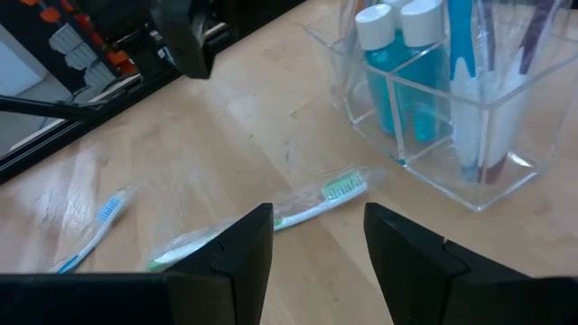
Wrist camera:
Operator: So that the arms' paths don't cross, which object should the left-hand arm in the image handle, the blue bottle seen at (422,13) or the white toothbrush seen at (111,210)?
A: the blue bottle
B: the white toothbrush
Robot: B
Operator: Imagine arms parked at each side of the frame. Which arm, right or left, would need to stretch less to reach the blue bottle seen at (422,13)?
A: left
B: right
Robot: B
Operator: If the blue bottle seen at (422,13) were picked up and set down right beside the white toothbrush seen at (111,210), would it have moved mostly toward the camera or away from the camera?
A: away from the camera
B: toward the camera
Robot: A
Operator: In a per-half count of items, which half's total, right or left, does the white toothbrush seen at (111,210) not add to?
A: left
B: right
Robot: B
Operator: If the picture were flipped upside down, would the blue bottle seen at (422,13) be above the white toothbrush seen at (111,210)?
A: yes
B: no
Robot: B
Operator: Scanning the photo from top to bottom, do you reach the blue bottle seen at (422,13) after the white toothbrush seen at (111,210)?
A: yes
B: no
Robot: B
